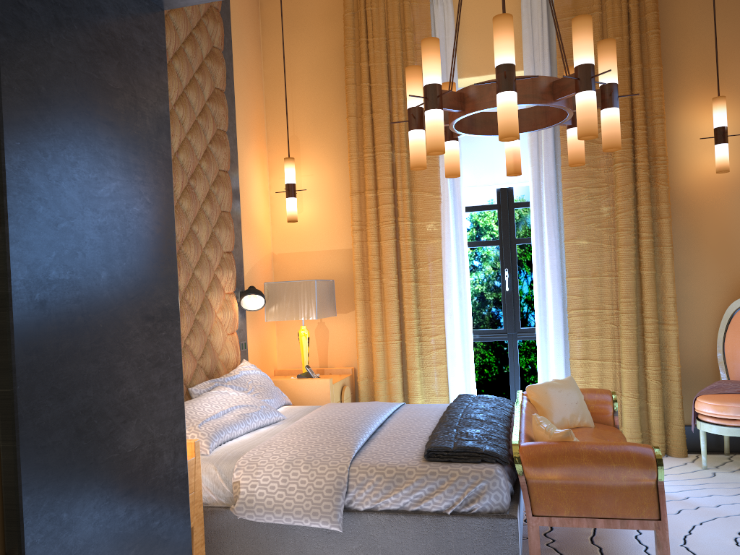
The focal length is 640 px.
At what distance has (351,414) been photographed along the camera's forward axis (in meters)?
3.70

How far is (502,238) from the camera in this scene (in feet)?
17.5

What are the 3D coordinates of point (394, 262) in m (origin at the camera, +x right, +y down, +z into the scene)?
(0.19, -0.23, 5.12)

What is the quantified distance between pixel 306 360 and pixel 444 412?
1.63 m

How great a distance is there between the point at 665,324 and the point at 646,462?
7.48ft

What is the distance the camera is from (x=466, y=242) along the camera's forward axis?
5.12 metres

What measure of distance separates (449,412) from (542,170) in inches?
89.3

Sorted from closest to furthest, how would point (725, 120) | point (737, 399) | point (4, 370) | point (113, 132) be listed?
1. point (4, 370)
2. point (113, 132)
3. point (737, 399)
4. point (725, 120)

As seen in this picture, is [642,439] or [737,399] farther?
[642,439]

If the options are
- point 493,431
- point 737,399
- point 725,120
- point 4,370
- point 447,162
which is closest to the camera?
point 4,370

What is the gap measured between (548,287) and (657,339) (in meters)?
0.85

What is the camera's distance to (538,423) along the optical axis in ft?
9.96

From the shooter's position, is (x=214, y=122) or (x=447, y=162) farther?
(x=214, y=122)

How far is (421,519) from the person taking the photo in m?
2.80

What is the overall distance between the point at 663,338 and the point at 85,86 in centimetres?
439

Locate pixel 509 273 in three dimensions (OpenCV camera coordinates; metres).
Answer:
(1.16, -0.15, 5.33)

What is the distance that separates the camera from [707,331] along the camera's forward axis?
15.6 ft

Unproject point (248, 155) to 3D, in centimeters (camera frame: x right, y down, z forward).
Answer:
(-99, -110, 521)

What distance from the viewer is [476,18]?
514 centimetres

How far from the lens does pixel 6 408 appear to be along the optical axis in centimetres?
117

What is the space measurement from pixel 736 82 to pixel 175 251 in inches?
181

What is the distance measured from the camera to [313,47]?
5484 millimetres

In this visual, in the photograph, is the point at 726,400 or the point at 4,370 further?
the point at 726,400
